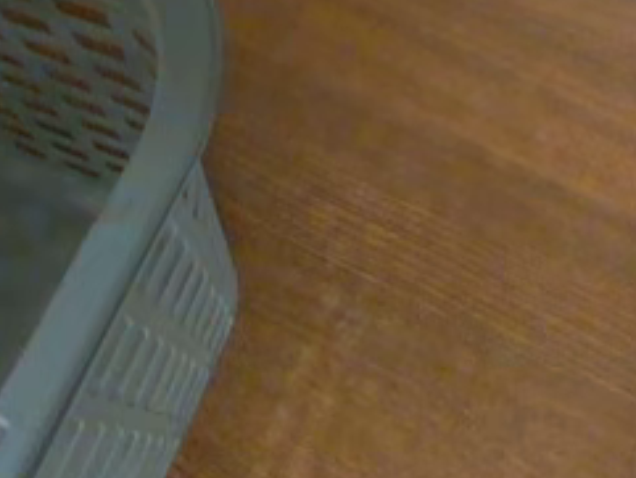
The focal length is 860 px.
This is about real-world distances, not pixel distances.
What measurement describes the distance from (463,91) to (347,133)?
0.08 metres

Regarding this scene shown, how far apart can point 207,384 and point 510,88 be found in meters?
0.26

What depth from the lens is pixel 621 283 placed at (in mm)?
496

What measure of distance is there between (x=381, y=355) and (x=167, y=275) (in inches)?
7.97

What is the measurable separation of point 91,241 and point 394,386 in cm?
29.7

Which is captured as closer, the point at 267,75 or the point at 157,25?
the point at 157,25

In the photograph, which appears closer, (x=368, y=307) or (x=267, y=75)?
(x=368, y=307)

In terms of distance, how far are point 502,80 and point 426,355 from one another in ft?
0.61

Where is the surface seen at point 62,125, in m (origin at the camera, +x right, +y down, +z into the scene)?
(-0.133, -0.060, 0.456)

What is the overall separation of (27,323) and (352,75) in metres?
0.25

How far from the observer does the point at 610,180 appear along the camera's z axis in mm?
516

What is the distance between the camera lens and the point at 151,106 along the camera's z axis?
24.6cm

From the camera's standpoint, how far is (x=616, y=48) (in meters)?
0.54

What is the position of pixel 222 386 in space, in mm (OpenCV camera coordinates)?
(-53, 85, 511)

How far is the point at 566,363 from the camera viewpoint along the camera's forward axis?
1.598 ft

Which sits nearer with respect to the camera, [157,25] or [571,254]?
[157,25]

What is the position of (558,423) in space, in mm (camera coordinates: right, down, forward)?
(135, 102, 478)

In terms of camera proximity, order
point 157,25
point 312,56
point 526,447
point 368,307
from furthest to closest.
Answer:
point 312,56 > point 368,307 > point 526,447 > point 157,25

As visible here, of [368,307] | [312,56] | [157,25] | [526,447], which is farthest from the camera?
[312,56]

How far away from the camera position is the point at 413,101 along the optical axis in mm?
551

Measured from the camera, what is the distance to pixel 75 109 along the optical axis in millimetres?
422

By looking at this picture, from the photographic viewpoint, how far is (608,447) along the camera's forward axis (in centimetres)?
47.0

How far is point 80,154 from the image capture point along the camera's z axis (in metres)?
0.49
